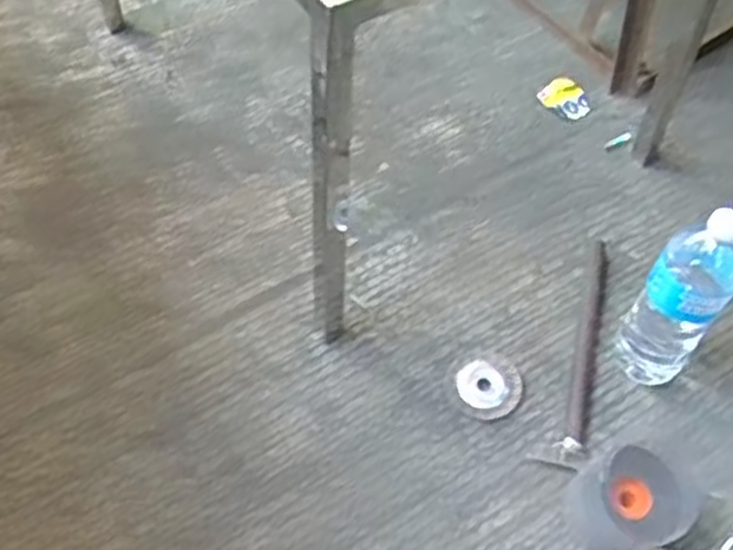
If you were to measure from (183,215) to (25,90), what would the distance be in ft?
1.035

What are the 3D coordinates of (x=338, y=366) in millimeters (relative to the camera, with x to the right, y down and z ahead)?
(-32, 103, 990)

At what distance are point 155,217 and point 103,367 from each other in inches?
8.47

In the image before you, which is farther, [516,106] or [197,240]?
[516,106]

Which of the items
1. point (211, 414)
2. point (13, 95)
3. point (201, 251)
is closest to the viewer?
point (211, 414)

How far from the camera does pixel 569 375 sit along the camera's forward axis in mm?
978

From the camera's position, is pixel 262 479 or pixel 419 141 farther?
pixel 419 141

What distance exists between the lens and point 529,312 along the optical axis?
101.9cm

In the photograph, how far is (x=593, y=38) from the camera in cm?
124.9

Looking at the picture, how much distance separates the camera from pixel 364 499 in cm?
90.7

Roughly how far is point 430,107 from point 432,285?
28.4 centimetres

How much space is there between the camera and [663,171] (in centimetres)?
113.2

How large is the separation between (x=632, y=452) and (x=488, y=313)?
0.253 meters

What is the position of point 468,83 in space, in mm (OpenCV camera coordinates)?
(144, -272, 1246)

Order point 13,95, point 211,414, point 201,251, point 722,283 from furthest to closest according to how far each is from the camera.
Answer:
point 13,95 > point 201,251 > point 211,414 > point 722,283

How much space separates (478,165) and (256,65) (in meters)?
0.347

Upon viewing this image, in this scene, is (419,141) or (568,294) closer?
(568,294)

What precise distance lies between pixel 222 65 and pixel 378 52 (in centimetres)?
22.0

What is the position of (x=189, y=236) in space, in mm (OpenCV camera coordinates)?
(-217, -47, 1086)

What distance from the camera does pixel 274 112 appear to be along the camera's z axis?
3.864ft

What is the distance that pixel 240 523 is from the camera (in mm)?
888

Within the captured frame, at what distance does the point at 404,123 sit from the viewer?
1207mm

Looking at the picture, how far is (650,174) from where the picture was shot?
113.4 centimetres
